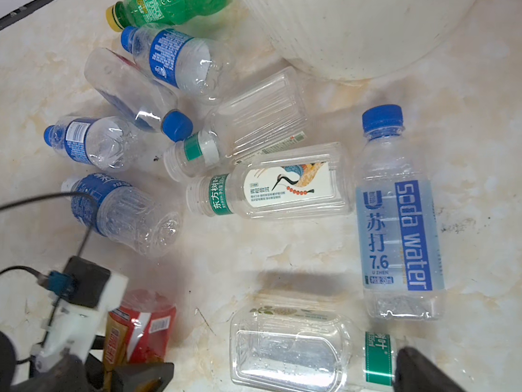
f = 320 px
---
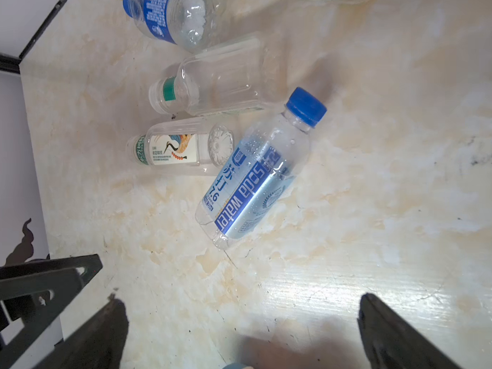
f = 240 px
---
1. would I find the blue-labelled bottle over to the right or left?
Left
